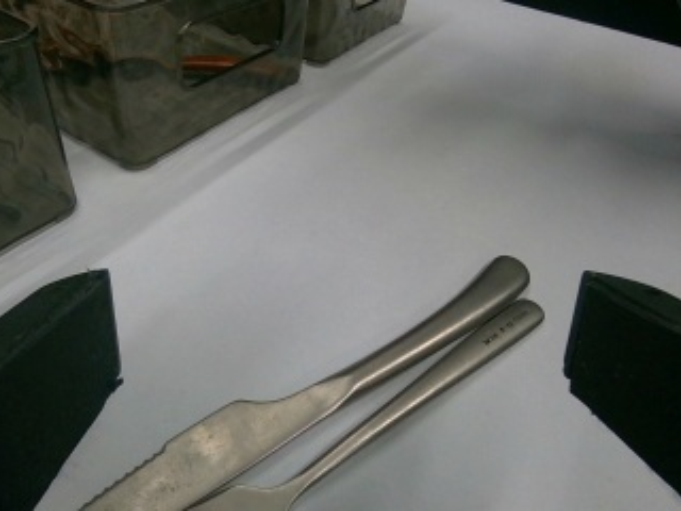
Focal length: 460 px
The steel knife near (328, 401) has a depth from the camera of 0.155 m.
Checking the point at (313, 135) against the point at (409, 409), the one with less depth is the point at (409, 409).
Of the point at (452, 47) and the point at (456, 465), the one farther from the camera is the point at (452, 47).
Along the optical axis, the point at (258, 273) lies beyond the point at (343, 382) by 0.030 m.
Seen from the camera, the point at (586, 324) lies at a depth of 0.084 m.
As the crow flies, the point at (409, 409) to the steel knife near (328, 401) is 0.027 m.
